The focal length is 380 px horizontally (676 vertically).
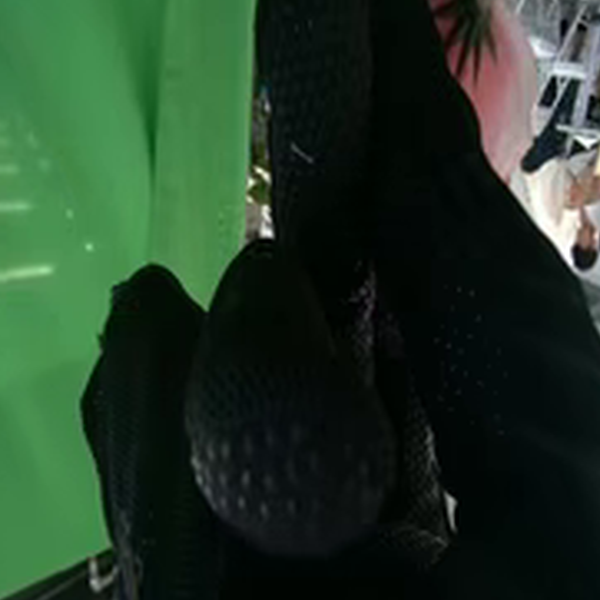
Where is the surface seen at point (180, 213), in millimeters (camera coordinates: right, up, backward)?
(-362, 146, -1111)

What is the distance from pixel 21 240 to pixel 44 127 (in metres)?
0.17

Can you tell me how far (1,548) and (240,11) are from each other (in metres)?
1.08

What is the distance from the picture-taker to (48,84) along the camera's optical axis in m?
0.86

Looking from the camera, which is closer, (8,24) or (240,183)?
(8,24)

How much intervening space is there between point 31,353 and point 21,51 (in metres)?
0.43

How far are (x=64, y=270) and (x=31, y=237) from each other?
0.09 m

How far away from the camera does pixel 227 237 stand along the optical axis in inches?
47.42

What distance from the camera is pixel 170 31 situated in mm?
984

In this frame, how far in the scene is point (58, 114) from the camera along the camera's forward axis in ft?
2.89

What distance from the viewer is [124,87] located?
949 millimetres

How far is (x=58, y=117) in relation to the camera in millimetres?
882

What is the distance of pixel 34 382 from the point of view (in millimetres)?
954

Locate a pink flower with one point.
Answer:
(488, 61)

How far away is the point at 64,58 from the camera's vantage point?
0.86 meters

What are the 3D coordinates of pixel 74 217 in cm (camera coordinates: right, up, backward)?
(-59.3, 12.3, -94.4)
